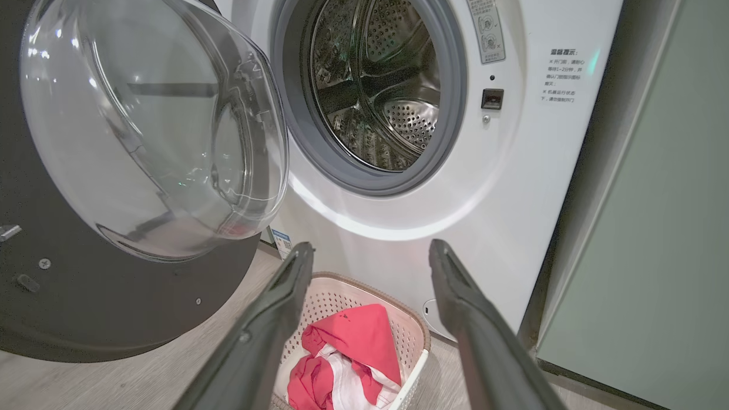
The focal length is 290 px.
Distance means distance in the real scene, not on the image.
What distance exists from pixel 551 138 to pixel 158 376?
2.687 ft

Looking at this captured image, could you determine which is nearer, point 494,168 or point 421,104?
point 494,168

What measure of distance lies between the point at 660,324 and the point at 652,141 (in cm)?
24.1

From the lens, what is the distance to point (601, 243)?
0.326 metres

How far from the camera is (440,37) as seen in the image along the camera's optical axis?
1.052ft

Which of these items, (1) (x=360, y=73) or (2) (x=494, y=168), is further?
(1) (x=360, y=73)

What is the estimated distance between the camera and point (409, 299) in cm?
57.6

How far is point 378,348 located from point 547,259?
0.297 metres

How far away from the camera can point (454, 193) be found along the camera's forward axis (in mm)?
415

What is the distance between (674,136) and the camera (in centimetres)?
24.4

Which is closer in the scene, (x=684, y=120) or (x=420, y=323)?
(x=684, y=120)

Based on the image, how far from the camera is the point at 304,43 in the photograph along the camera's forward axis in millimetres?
488

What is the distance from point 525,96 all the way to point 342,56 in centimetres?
52.3

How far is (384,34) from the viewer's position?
0.682 m

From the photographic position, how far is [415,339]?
0.489m

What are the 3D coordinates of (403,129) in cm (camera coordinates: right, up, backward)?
(10.4, 20.1, -77.0)

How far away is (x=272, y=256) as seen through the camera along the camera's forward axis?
0.900 m

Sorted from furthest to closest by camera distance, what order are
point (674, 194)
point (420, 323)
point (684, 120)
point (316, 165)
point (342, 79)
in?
point (342, 79) > point (316, 165) > point (420, 323) > point (674, 194) > point (684, 120)

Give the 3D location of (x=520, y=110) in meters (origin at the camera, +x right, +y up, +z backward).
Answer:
(0.169, 0.101, -0.305)

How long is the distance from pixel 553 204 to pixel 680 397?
1.147 feet

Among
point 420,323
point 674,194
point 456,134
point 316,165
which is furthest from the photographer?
point 316,165

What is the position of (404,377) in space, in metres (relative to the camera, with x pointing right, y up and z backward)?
(0.069, -0.300, -0.493)

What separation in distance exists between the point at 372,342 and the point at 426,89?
585 millimetres
